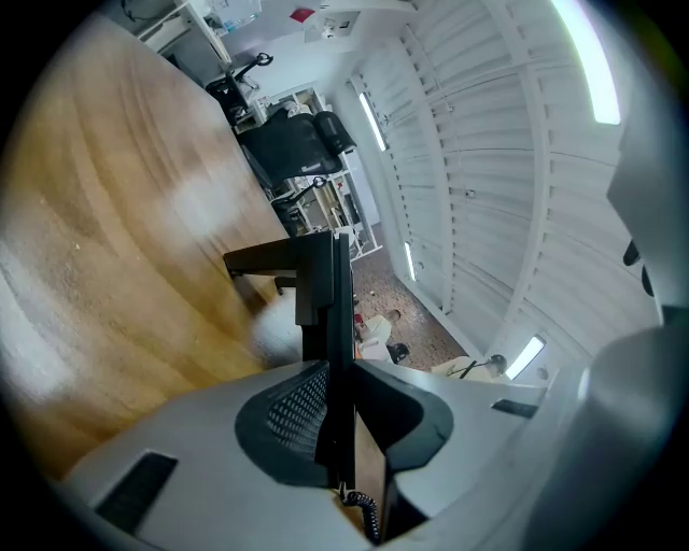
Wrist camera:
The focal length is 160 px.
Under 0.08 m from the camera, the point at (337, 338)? no
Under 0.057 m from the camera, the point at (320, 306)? no
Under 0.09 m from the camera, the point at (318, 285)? no
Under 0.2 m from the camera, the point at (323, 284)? yes
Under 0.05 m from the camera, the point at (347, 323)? no
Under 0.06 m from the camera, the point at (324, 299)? no
